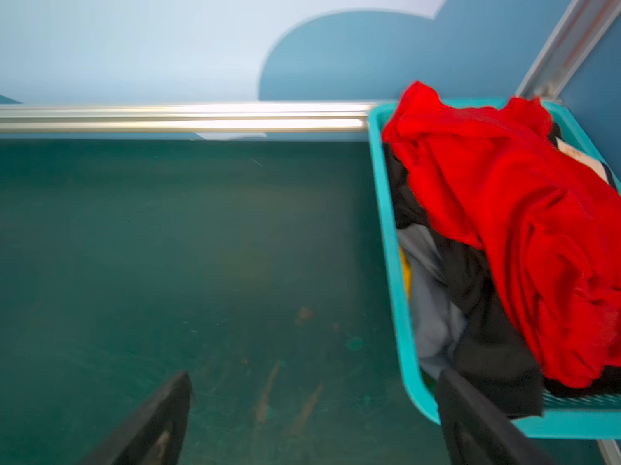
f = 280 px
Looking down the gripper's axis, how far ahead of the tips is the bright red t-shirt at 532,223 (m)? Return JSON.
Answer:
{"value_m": 0.151}
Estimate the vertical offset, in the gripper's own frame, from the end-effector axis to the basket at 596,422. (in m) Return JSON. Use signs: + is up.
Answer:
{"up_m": -0.119}
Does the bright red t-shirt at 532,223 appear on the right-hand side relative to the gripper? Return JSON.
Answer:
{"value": true}
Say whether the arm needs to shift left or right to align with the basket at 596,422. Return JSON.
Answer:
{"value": "right"}
